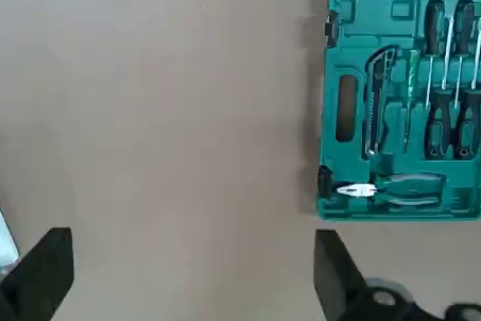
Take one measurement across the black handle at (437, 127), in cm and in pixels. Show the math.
Physical size ≈ 10.4 cm
Edges: (437, 90), (437, 158)
Size in the image = 158 - 90 = 68 px
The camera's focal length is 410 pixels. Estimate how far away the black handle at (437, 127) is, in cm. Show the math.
Depth = focal length * physical size / size in the image = 410 * 10.4 / 68 = 62.7 cm
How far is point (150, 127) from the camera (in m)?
0.643
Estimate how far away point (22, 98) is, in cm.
63.8
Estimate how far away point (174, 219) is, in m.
0.674
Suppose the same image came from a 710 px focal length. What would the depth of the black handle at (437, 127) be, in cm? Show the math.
Depth = focal length * physical size / size in the image = 710 * 10.4 / 68 = 108.6 cm
